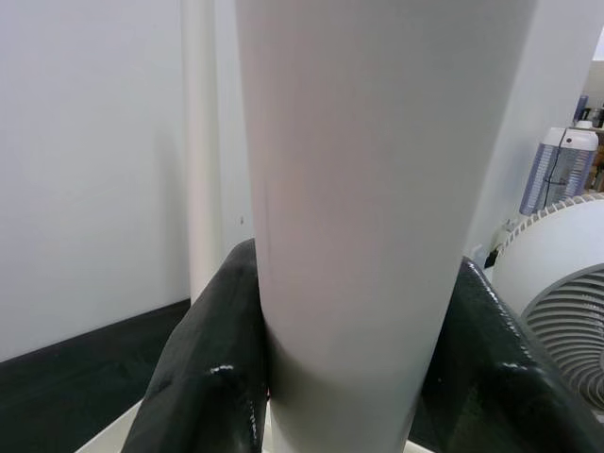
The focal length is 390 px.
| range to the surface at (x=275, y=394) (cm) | 7.0 |
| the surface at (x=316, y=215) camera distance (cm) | 5.2 |
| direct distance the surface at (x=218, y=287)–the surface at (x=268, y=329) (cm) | 1.1 |
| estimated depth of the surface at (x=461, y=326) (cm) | 6.0 |
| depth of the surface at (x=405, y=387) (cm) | 6.2 |
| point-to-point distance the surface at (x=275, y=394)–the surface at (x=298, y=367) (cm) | 1.2 |
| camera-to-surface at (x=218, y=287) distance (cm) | 6.5 |
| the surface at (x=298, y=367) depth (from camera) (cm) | 6.2 |
